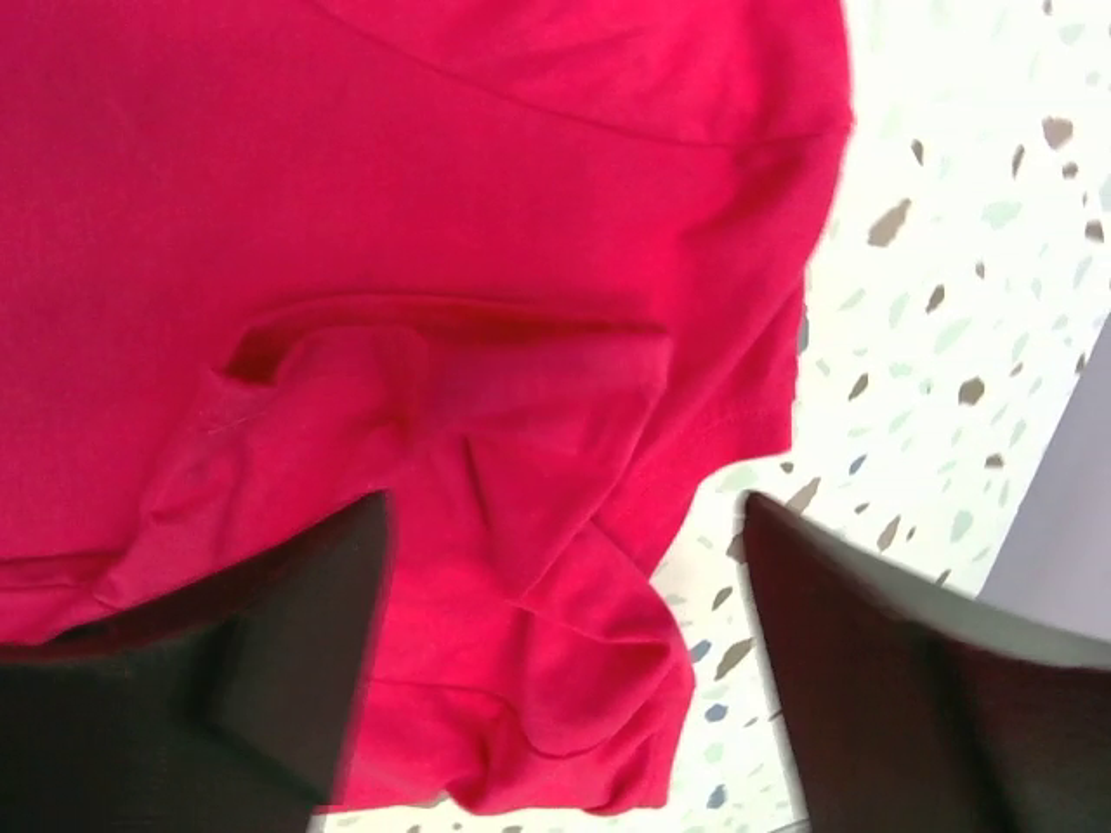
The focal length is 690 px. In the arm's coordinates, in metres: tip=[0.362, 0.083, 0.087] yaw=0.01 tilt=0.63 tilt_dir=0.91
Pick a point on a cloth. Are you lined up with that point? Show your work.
Cloth: pixel (460, 255)
Spot straight below the gripper: (480, 415)
Error right in the image ≈ 0.000 m
Error up in the image ≈ 0.045 m
Image right, in the arm's axes = (cos(yaw), sin(yaw)) = (cos(0.01), sin(0.01)) = (1.000, 0.010)
Image up, in the arm's axes = (-sin(yaw), cos(yaw)) = (-0.010, 1.000)
Move = error right × image right + error up × image up = 0.000 × (1.000, 0.010) + 0.045 × (-0.010, 1.000) = (0.000, 0.045) m
Target = tip + move = (0.362, 0.083) + (0.000, 0.045) = (0.362, 0.128) m
Distance to move = √(0.000² + 0.045²) = 0.045 m
Lined up (within 0.02 m)? 0.045 ≥ 0.02, so no
